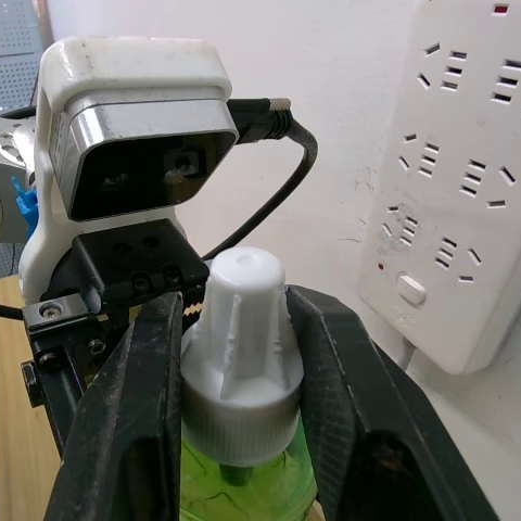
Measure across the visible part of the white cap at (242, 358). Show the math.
True size ≈ 4.5 cm
Edge pixels: (242, 248), (242, 466)
Apparent size = 466 − 248 = 218 px
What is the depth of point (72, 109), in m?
0.10
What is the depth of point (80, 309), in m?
0.13
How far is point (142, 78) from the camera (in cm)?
10.0
